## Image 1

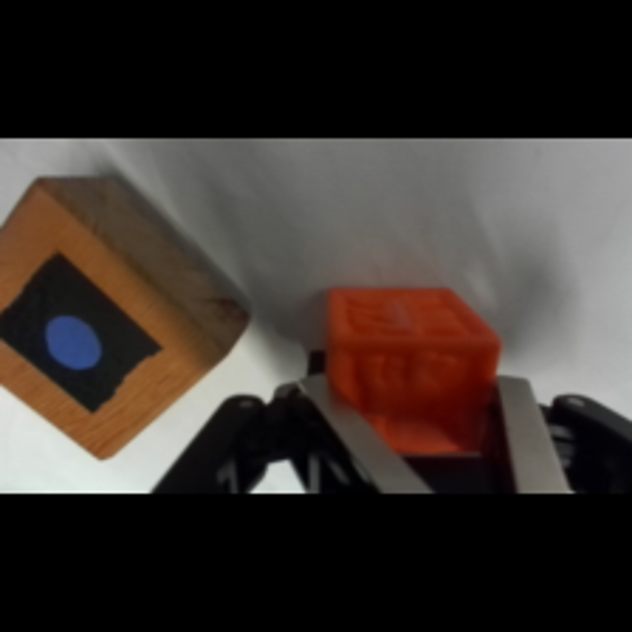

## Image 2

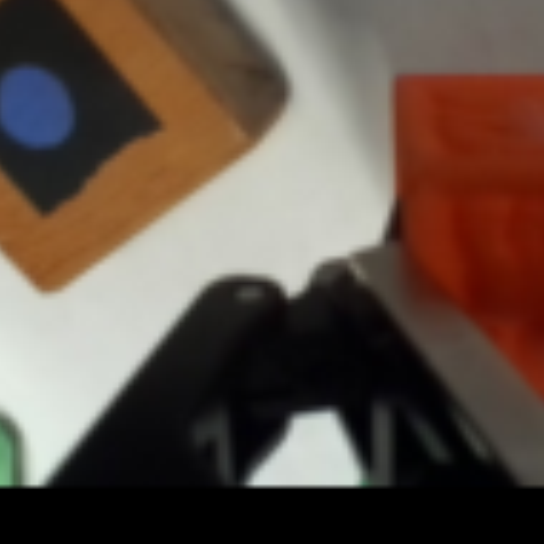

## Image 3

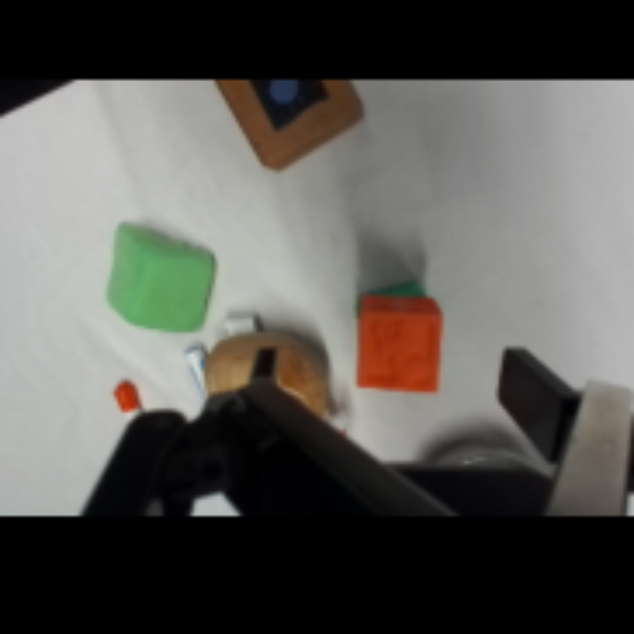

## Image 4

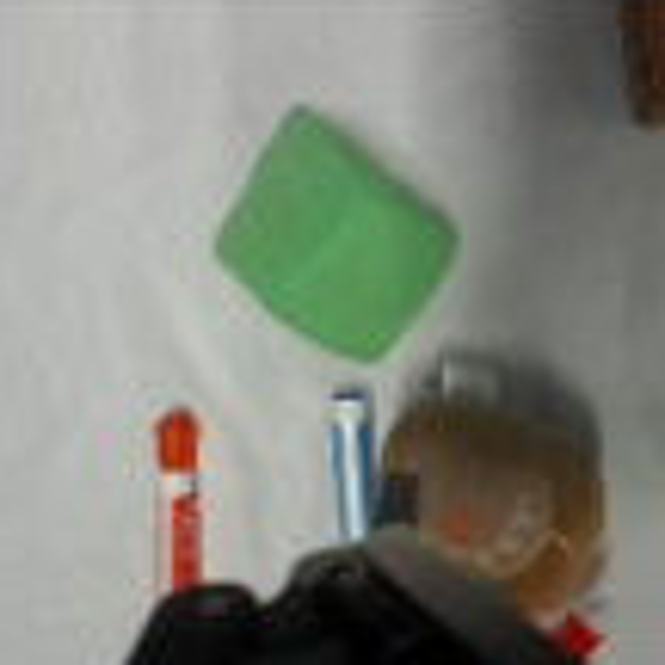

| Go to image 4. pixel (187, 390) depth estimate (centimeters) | 39.2 |
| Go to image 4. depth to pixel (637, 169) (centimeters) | 32.8 |
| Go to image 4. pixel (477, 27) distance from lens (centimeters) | 33.8 |
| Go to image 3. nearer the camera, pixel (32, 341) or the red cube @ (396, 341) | red cube @ (396, 341) |
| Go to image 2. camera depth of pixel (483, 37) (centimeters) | 18.1 |
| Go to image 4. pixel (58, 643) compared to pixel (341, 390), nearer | pixel (341, 390) |
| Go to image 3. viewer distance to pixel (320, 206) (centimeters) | 36.5 |
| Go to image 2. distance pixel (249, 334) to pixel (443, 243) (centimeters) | 3.2 |
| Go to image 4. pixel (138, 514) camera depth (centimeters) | 40.8 |
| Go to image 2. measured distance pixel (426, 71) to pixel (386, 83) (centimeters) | 1.2 |
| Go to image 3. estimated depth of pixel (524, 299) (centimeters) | 36.3 |
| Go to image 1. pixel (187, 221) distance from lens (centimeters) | 14.6 |
